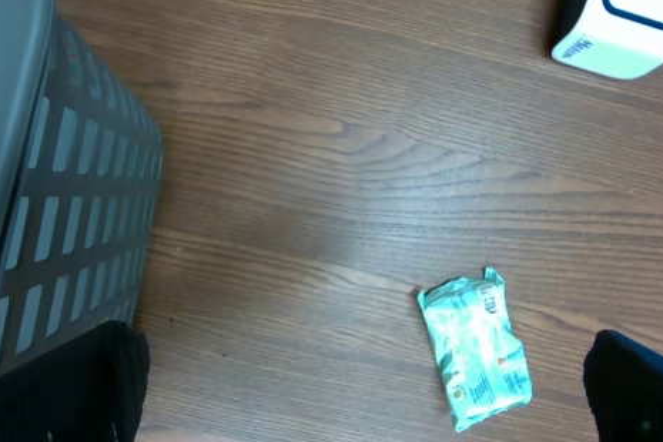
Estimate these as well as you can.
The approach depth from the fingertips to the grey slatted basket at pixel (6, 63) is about 6.4 centimetres.
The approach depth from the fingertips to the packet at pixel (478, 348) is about 21.6 centimetres.
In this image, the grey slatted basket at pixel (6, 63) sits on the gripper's left.
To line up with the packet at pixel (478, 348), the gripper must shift right.
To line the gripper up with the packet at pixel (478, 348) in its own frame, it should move 9.7 centimetres right and 21.9 centimetres down.
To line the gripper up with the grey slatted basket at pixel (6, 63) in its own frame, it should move 10.2 centimetres left and 4.6 centimetres up.
